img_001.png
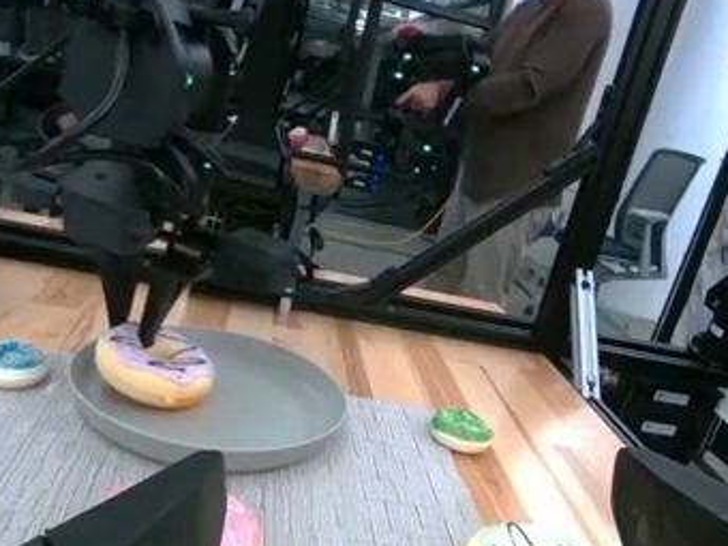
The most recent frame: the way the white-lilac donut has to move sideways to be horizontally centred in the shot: right.
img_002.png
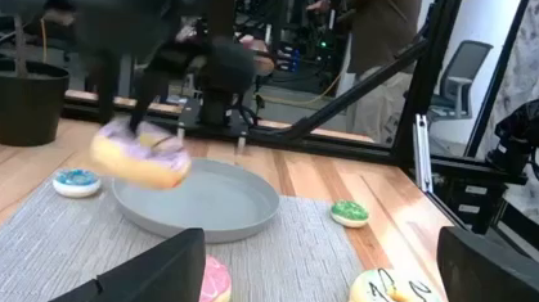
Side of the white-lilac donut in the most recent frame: left.
